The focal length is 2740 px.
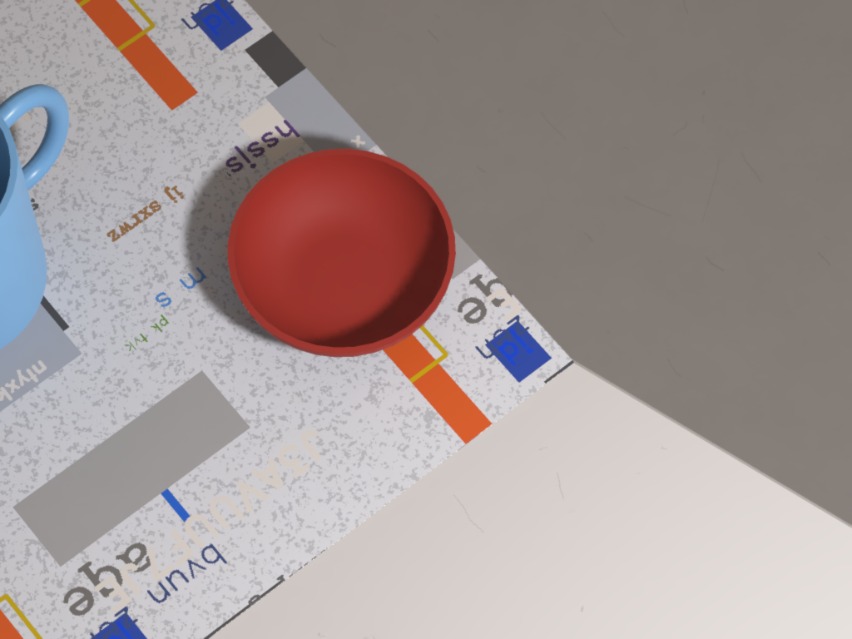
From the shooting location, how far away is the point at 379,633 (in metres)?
1.19

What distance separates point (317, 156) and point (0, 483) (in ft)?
0.67

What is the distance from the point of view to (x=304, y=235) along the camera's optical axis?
126.0 centimetres

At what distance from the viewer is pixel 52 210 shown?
126.9 centimetres

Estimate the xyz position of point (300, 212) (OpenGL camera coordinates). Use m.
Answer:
(-0.058, 0.049, -1.260)

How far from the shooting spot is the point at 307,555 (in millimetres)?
1199

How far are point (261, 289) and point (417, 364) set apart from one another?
0.257 feet

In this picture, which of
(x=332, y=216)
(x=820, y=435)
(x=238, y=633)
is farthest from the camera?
(x=820, y=435)

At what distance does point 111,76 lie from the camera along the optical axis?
51.15 inches

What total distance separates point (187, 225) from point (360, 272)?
0.08m

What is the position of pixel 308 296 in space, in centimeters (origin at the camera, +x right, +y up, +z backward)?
(-5.4, 1.0, -124.7)

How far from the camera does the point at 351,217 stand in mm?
1263

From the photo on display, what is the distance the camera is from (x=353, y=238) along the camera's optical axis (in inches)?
49.58

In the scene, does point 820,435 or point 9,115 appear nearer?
point 9,115

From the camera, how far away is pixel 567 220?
2.31 meters

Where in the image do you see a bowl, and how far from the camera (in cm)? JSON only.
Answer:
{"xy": [341, 252], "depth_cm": 125.6}

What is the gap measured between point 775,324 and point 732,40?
273mm

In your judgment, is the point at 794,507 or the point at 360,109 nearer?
the point at 794,507
